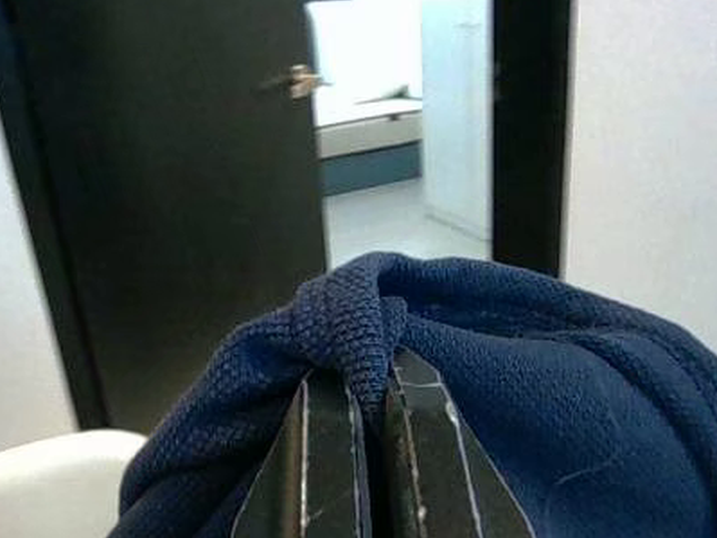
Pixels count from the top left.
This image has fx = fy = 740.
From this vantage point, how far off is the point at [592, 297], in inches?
5 in

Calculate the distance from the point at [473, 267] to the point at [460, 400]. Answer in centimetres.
3 cm

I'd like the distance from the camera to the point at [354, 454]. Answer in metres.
0.08 m

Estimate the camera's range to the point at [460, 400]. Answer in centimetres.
11 cm

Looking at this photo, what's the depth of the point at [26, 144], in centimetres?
89 cm

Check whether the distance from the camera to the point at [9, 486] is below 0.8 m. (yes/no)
yes

